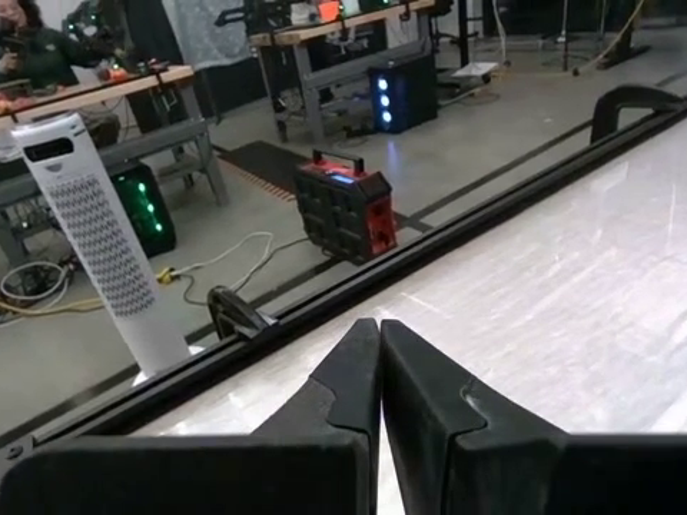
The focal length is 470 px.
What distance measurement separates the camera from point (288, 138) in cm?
375.0

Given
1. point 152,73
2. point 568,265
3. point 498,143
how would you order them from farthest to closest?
1. point 498,143
2. point 152,73
3. point 568,265

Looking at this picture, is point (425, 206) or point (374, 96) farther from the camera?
point (374, 96)

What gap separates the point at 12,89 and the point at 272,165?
62.72 inches

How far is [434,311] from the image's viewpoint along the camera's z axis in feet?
1.178

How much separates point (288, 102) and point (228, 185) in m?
1.049

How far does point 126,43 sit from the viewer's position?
207.0 cm

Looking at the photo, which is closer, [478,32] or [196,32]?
[196,32]

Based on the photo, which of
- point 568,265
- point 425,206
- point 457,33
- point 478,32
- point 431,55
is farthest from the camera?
point 478,32

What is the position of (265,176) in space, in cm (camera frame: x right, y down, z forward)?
(-51.8, -53.5, 306.9)

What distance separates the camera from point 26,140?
1.097 metres

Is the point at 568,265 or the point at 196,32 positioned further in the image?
the point at 196,32

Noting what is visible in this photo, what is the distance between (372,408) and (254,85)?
4.832 meters

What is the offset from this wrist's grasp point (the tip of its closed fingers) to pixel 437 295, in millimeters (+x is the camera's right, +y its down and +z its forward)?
(67, 10, 267)

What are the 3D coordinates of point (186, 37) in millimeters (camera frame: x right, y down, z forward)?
(-1309, -1833, 3840)

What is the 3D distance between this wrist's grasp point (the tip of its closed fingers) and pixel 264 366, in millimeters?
248

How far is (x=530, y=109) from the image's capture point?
3433 mm

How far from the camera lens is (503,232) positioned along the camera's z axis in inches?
17.33

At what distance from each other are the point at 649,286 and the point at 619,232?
8.1cm

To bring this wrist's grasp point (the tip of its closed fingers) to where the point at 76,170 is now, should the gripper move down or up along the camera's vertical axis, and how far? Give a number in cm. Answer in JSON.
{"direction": "up", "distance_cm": 23.8}

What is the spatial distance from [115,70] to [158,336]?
1313 millimetres

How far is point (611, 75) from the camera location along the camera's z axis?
375.7cm

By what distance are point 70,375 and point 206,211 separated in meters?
1.300

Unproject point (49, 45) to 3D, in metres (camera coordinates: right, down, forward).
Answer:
(-1.266, -0.915, 1.960)

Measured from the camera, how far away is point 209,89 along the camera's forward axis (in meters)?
4.294

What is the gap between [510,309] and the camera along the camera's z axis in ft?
1.129

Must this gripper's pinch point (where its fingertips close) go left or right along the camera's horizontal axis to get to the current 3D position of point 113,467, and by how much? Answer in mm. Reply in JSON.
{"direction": "left", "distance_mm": 26}
